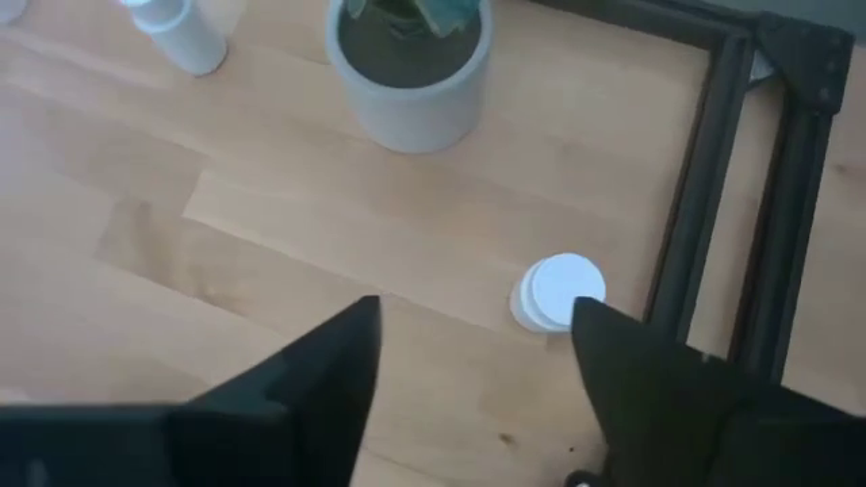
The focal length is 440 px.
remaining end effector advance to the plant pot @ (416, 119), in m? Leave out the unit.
0.172
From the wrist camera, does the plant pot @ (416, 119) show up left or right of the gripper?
left
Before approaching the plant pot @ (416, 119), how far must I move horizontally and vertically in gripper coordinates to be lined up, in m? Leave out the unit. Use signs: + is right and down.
(-0.020, -0.035)
